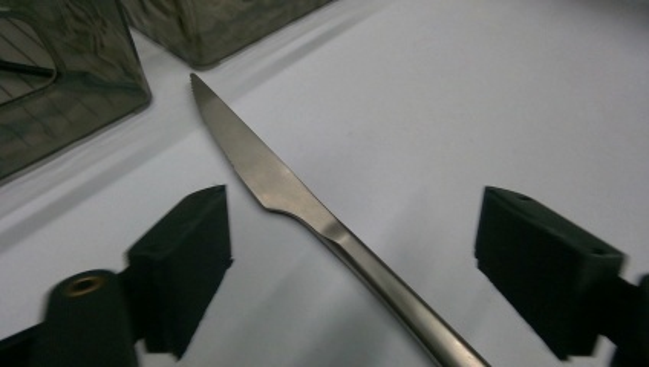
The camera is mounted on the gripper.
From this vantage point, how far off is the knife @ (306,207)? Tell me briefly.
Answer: The camera is 14.9 cm from the knife @ (306,207).
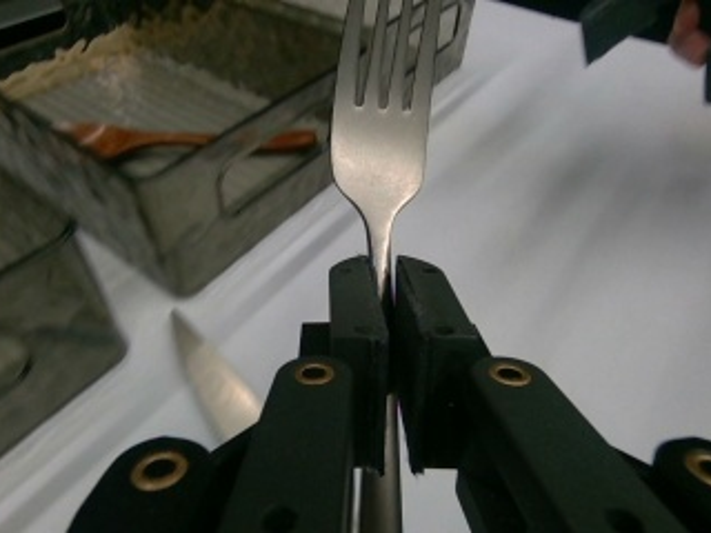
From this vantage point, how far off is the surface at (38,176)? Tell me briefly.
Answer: The camera is 25.1 cm from the surface at (38,176).
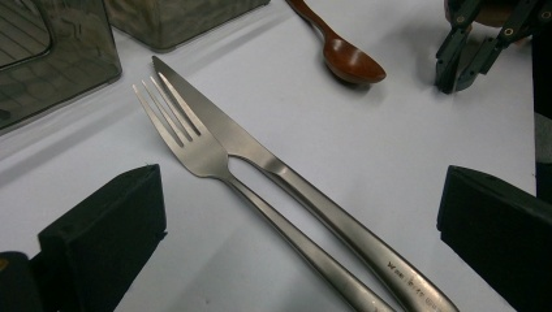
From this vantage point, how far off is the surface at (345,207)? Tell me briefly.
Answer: The camera is 15.2 cm from the surface at (345,207).
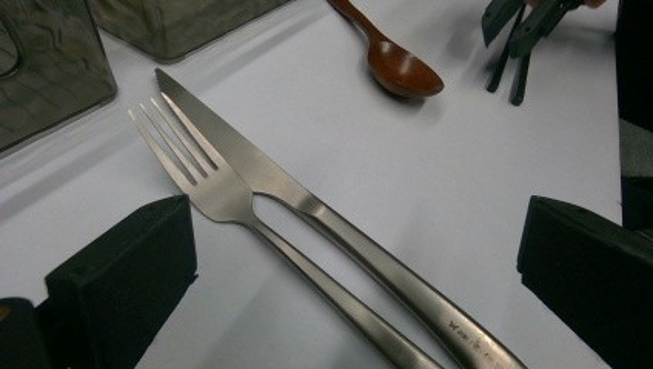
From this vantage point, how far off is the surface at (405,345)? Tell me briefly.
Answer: The camera is 12.1 cm from the surface at (405,345).
